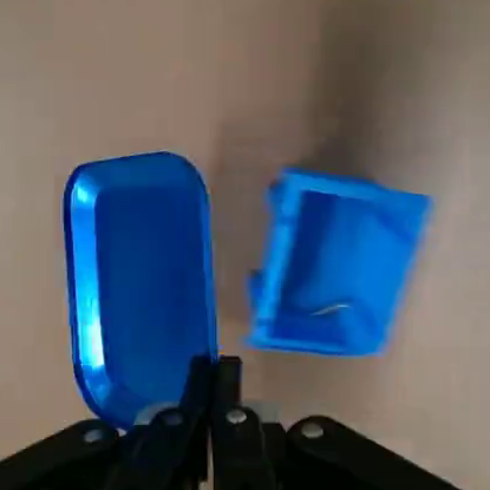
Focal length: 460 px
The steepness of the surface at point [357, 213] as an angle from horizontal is 0 deg.
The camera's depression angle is 67 deg.
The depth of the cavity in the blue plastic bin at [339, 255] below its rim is 0.077 m.
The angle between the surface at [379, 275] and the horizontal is 90 deg.
